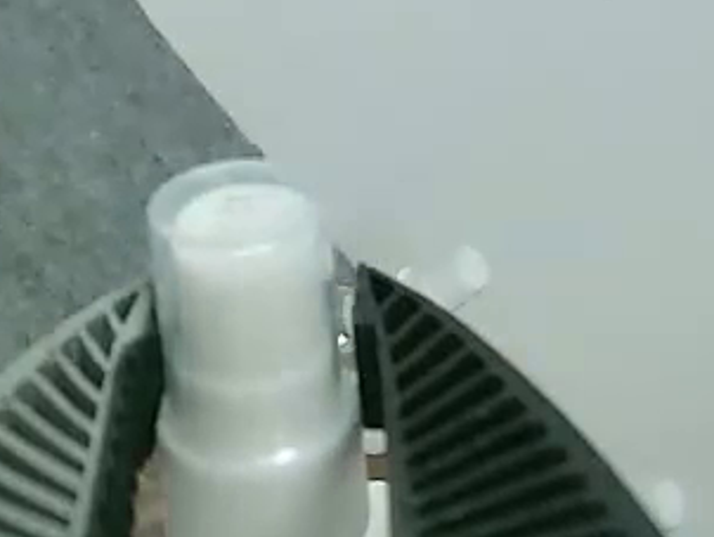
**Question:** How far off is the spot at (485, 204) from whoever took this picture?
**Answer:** 20.5 inches

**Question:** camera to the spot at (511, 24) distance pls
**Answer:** 18.5 inches

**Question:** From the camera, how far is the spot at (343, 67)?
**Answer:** 20.0 inches

